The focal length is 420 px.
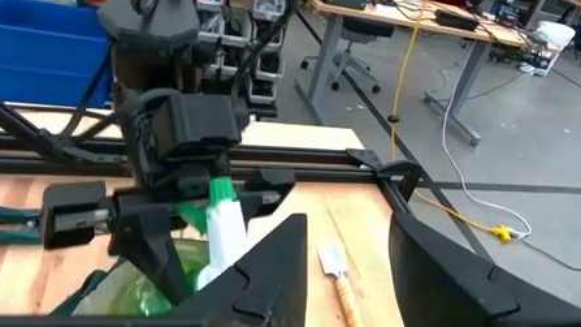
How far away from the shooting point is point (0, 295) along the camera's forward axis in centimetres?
44.0

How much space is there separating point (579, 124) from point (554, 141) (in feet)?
2.54

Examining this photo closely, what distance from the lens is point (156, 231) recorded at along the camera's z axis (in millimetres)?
278

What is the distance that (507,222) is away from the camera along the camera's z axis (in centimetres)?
230.3

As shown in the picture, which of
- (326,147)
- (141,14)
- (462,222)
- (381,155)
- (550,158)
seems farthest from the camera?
(550,158)

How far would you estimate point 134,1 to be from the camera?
0.976 ft

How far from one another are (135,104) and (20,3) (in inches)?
91.83

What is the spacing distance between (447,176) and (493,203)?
0.31m

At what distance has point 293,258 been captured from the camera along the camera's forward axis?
7.8 cm

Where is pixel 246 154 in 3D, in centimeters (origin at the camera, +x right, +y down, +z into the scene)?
(-7.4, -1.5, 71.5)

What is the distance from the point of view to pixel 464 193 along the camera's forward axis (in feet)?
8.03

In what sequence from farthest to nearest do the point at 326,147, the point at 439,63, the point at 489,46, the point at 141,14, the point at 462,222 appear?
1. the point at 439,63
2. the point at 489,46
3. the point at 462,222
4. the point at 326,147
5. the point at 141,14

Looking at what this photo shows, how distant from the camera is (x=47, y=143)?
56.8 centimetres

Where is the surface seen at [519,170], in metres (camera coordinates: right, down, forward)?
(1.600, 0.046, 2.856)

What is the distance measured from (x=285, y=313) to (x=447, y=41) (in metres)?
5.79

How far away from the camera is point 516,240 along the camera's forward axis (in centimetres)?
218.3

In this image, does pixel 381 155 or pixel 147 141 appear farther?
pixel 381 155

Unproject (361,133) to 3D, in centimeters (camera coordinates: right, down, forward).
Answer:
(47.9, -19.9, 278.2)

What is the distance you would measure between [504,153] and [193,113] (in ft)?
10.57

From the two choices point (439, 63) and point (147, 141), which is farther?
point (439, 63)

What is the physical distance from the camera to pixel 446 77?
4.11 metres

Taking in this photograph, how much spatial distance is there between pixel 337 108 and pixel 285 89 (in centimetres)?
40.5

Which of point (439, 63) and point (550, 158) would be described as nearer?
point (550, 158)
